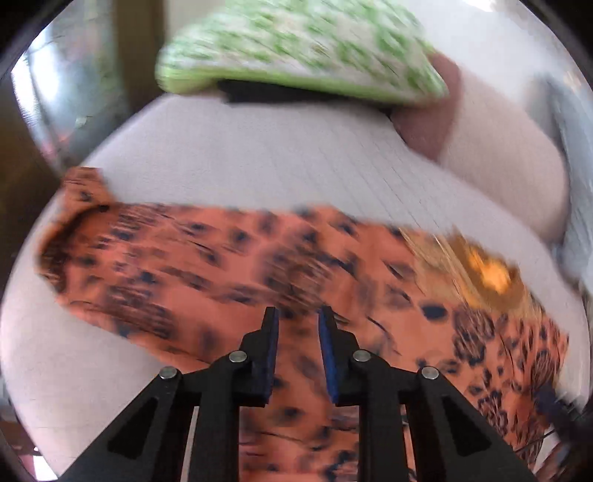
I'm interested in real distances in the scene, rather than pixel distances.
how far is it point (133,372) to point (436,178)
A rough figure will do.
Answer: 0.46 m
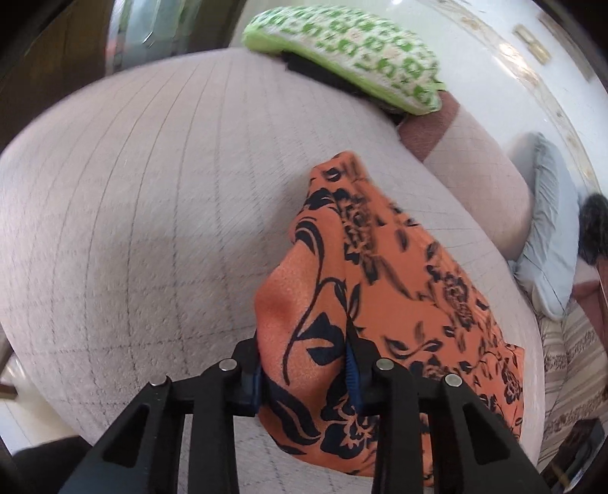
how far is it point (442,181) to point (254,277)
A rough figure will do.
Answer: 0.55 m
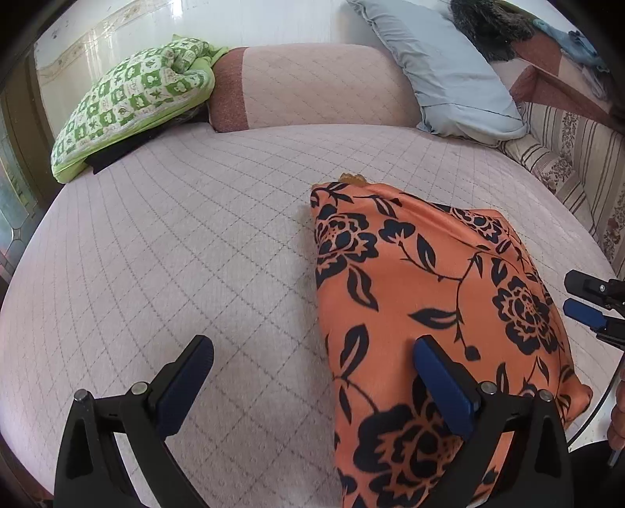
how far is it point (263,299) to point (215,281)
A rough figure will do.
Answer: 0.05 m
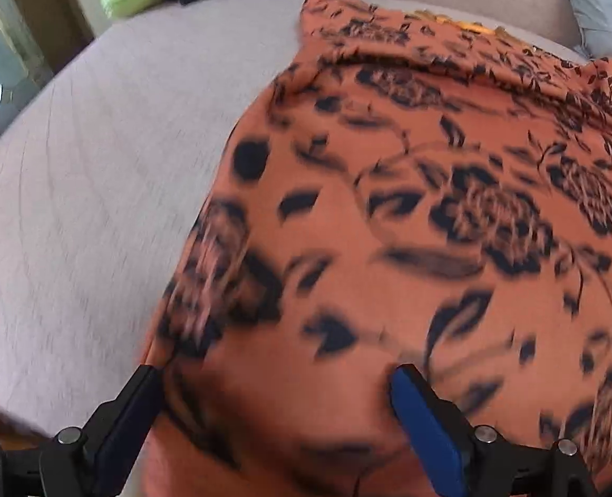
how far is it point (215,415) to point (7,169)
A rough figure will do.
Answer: 0.34 m
